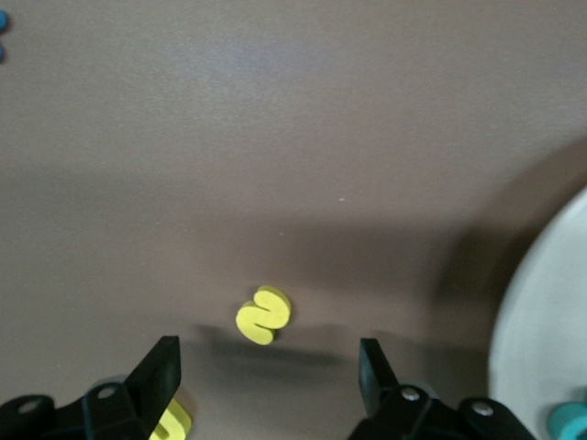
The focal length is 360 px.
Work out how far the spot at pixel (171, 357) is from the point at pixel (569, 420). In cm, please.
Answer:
17.2 cm
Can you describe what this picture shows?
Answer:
A black robot gripper is over a plain grey-brown surface with yellow pieces, one shaped like an S, some blue bits at the edge, and part of a round white dish holding a teal object.
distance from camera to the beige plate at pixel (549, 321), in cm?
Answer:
14.9 cm
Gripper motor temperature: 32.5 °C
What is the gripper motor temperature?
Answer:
The gripper motor temperature is 32.5 °C.
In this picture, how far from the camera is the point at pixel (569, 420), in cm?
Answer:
15.3 cm
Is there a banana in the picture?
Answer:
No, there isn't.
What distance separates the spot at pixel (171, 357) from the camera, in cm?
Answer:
14.4 cm
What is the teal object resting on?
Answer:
The round white plate.
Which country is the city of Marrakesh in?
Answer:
Marrakesh is in Morocco.
